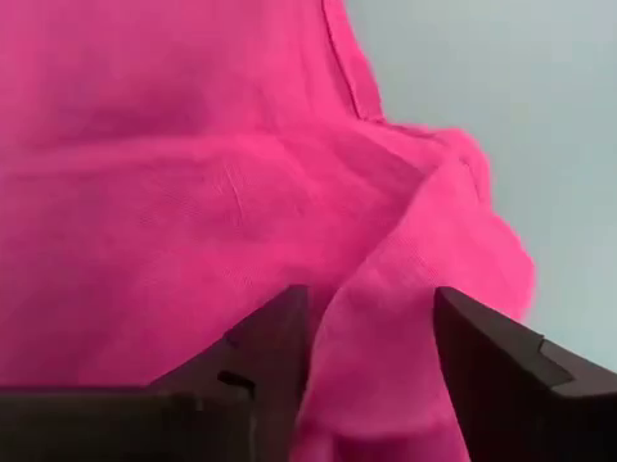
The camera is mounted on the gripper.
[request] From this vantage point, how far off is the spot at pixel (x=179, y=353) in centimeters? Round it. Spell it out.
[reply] thirteen centimetres
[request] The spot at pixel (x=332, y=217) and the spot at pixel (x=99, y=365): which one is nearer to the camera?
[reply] the spot at pixel (x=99, y=365)
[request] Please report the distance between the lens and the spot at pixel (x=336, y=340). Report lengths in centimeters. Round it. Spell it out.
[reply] twelve centimetres
